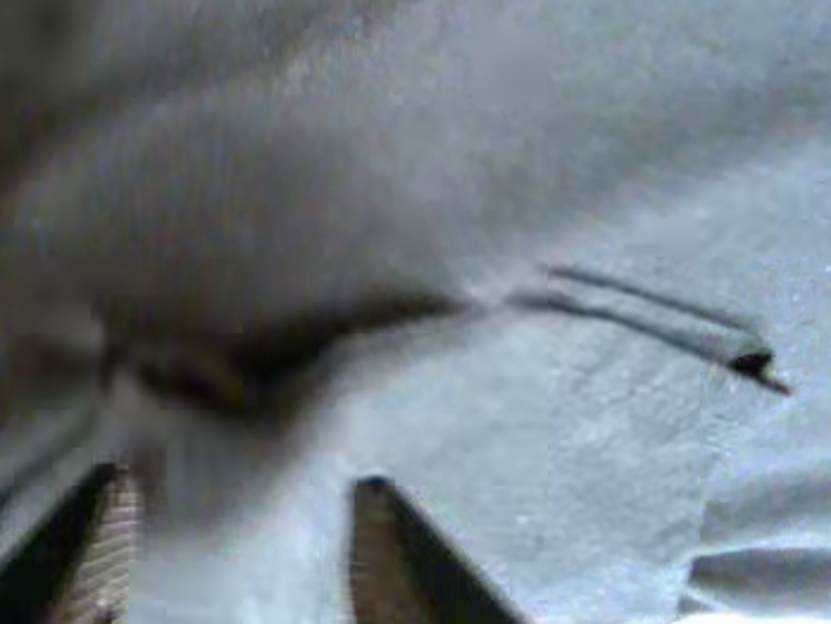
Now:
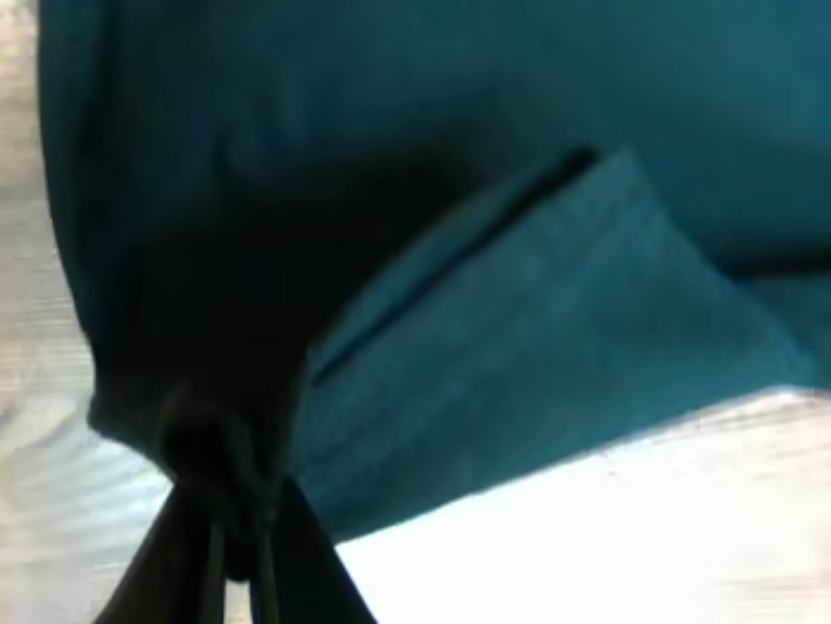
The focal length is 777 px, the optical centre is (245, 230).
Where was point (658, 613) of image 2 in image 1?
out of view
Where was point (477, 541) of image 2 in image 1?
out of view
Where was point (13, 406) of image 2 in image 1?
out of view
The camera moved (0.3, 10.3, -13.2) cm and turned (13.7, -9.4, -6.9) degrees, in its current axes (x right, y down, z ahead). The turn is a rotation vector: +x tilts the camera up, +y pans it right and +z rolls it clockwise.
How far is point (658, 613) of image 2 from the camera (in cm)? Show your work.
In image 1: out of view, so can't triangulate
Estimated depth ≈ 33.7 cm
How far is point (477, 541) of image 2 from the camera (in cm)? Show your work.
In image 1: out of view, so can't triangulate
Estimated depth ≈ 32.6 cm
